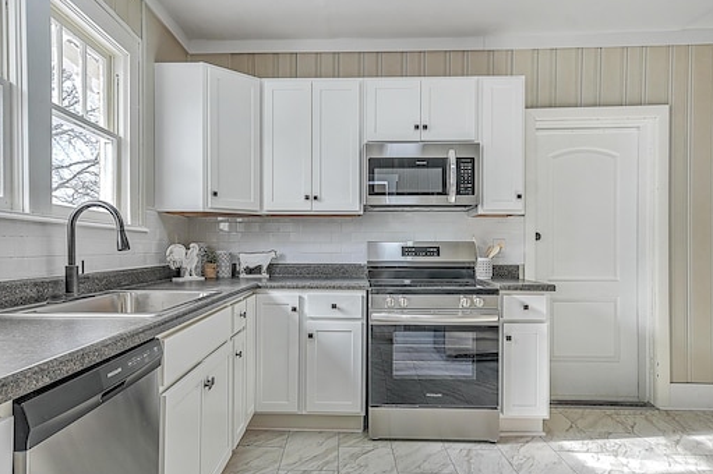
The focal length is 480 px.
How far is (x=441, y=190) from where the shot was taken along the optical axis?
306 cm

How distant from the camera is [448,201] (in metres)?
3.06

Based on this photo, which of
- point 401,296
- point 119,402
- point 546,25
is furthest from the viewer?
point 546,25

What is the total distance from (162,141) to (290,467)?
79.7 inches

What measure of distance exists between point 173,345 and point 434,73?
274cm

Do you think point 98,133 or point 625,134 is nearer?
point 98,133

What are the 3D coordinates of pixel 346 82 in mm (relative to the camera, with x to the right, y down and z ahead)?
(-68, -1007, 3177)

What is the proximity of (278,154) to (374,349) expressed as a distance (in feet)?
4.63

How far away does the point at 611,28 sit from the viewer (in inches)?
133

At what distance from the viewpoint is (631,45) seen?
11.3 ft

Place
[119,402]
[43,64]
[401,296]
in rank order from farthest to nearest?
[401,296] → [43,64] → [119,402]

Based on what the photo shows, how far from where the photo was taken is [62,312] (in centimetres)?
157

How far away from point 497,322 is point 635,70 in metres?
2.11

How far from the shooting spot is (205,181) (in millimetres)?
2903

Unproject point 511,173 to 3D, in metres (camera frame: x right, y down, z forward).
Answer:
(1.00, -0.41, 3.16)

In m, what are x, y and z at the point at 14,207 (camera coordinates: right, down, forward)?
(-1.22, -0.11, 1.67)

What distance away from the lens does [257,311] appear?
9.21 feet

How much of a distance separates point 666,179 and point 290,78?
2.66 m

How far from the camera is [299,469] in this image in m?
2.35

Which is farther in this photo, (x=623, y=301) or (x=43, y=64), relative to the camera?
(x=623, y=301)

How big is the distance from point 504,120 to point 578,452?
2.02 metres

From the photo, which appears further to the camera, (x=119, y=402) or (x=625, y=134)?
(x=625, y=134)

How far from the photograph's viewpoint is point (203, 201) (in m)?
2.89
